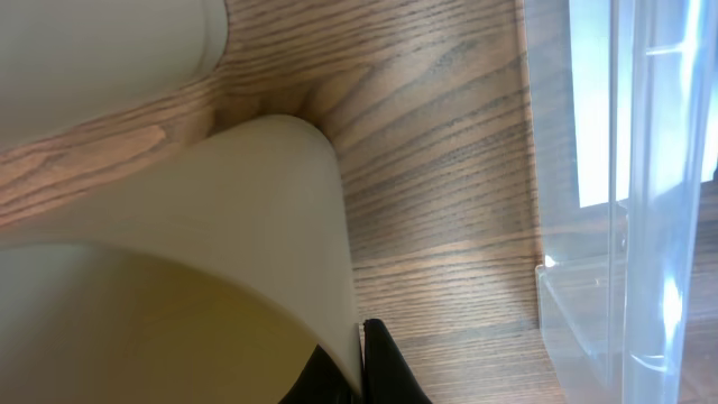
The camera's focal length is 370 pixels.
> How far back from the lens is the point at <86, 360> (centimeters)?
Depth: 9.8 cm.
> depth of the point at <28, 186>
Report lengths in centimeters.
Close to 24.5 cm.
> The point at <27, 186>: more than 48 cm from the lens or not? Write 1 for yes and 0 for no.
0
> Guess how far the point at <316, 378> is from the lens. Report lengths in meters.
About 0.062 m.
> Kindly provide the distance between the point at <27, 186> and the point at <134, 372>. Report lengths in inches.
approx 8.6 in
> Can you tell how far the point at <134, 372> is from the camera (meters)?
Estimated at 0.107 m.
